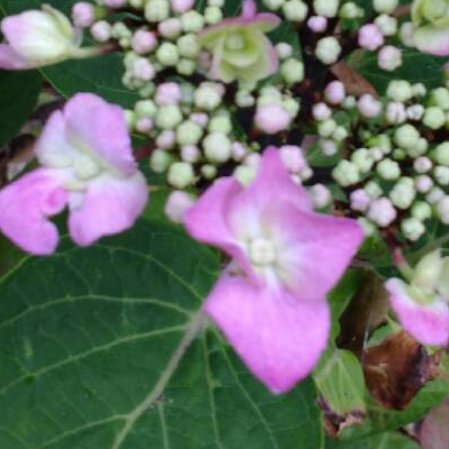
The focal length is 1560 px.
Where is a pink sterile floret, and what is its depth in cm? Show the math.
Pixel: (274, 268)
Endpoints: (265, 149), (290, 387)
Size in pixels = √((290 - 265)² + (387 - 149)²) = 239 px
Actual size ≈ 4.0 cm
Distance = focal length × actual size / size in pixels = 1560 × 4.0 / 239 = 26.1 cm
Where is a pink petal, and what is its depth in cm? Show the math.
Pixel: (271, 329)
Endpoints: (213, 287), (315, 363)
Size in pixels = √((315 - 213)² + (363 - 287)²) = 127 px
Actual size ≈ 2.1 cm
Distance = focal length × actual size / size in pixels = 1560 × 2.1 / 127 = 25.8 cm
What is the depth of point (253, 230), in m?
0.266
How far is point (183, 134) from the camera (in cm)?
29.1
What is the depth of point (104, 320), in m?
0.334
